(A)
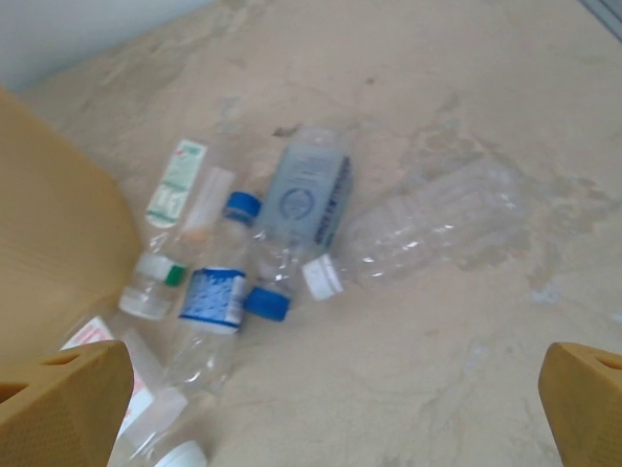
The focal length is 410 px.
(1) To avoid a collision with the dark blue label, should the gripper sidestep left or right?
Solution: Right.
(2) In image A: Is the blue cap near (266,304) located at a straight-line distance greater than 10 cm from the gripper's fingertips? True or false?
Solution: True.
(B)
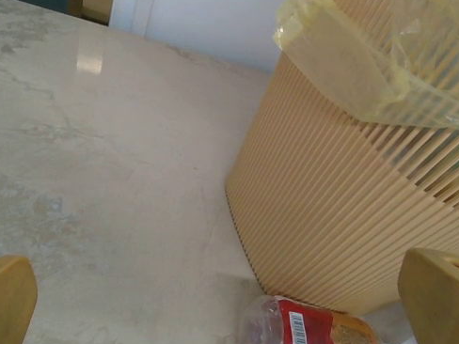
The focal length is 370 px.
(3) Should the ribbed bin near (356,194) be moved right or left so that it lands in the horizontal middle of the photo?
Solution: Left.
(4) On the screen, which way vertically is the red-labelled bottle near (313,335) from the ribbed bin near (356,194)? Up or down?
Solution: Down.
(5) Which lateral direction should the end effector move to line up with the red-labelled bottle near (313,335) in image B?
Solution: Right.
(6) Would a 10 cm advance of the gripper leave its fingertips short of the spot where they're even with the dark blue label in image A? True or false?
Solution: True.
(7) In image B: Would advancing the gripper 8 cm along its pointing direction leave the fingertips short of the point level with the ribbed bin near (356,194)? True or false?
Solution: True.
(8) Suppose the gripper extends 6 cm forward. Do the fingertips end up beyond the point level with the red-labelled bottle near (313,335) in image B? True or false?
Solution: False.
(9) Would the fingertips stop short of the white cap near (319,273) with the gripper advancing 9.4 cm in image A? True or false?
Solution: True.
